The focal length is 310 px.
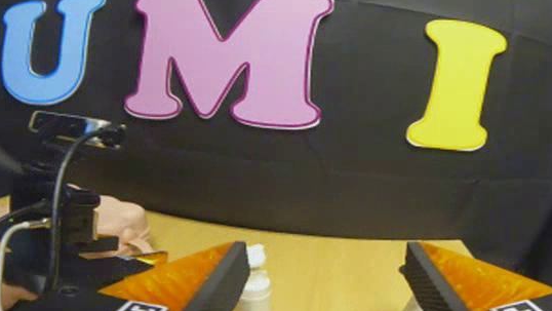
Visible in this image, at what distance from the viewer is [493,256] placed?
1.865 feet

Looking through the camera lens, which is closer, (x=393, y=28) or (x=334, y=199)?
(x=393, y=28)

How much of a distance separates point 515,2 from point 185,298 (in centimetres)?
64.8

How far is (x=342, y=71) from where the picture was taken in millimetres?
463

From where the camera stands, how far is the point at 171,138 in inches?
22.12

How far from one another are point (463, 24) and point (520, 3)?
15.8 cm

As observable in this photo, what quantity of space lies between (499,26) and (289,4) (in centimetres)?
36.9

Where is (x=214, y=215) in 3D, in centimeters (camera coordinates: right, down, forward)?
(-12.9, 13.9, 62.4)

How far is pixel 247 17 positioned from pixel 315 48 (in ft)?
0.410

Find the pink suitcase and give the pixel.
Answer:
(120, 222)

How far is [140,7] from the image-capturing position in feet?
1.535

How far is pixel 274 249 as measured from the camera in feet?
1.901

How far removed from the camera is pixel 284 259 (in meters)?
0.554

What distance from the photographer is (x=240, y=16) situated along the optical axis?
0.451 meters

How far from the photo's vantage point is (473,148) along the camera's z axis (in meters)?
0.478

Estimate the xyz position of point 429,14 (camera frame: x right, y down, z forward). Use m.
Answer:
(0.238, -0.259, 0.405)

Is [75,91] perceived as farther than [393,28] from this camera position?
Yes

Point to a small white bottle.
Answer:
[254, 288]
